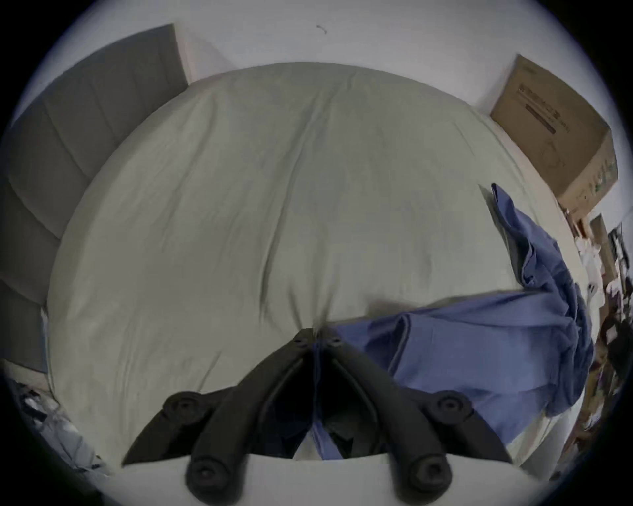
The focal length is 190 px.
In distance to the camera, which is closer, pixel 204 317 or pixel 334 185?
pixel 204 317

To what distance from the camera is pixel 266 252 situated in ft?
0.43

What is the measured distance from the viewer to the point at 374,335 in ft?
0.38

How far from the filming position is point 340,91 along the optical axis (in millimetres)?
286

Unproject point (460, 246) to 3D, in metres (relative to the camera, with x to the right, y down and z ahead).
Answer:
(0.133, -0.006, 0.141)

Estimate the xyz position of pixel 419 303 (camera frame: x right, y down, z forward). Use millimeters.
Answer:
(74, 36, 119)

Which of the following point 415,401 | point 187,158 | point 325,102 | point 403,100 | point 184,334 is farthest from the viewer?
point 403,100

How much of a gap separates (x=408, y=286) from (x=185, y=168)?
0.859 feet

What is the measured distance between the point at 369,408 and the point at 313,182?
0.17 meters

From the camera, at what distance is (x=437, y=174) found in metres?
0.18

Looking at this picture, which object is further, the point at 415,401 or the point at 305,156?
the point at 305,156

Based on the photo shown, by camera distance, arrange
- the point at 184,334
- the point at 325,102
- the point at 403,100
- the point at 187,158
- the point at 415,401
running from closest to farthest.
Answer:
1. the point at 415,401
2. the point at 184,334
3. the point at 187,158
4. the point at 325,102
5. the point at 403,100

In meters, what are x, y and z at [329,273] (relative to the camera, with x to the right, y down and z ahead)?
(0.009, 0.013, 0.127)

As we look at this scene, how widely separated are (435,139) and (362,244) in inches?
9.71

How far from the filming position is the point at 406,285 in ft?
0.41

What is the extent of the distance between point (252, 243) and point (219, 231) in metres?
0.03

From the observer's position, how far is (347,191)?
15.9 cm

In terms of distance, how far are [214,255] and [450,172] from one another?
0.918ft

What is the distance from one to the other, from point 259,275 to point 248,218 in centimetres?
5.0

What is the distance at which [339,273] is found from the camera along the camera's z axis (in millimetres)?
127

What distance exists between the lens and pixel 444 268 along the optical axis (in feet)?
0.43

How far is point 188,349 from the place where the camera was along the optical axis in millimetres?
100

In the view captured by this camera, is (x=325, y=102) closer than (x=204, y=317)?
No
